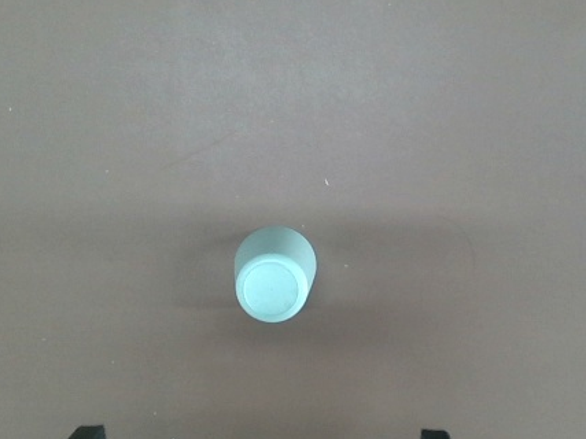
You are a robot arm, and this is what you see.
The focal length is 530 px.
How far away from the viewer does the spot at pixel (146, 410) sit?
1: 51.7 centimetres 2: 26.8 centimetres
1
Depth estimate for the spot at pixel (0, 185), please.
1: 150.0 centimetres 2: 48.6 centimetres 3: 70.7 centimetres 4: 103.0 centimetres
2
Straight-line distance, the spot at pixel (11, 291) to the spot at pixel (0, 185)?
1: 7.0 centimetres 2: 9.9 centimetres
2
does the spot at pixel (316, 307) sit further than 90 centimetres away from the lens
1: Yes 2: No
2
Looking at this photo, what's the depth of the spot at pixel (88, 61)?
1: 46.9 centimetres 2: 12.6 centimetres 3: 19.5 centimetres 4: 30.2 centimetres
1
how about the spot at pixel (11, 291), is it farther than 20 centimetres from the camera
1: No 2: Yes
2
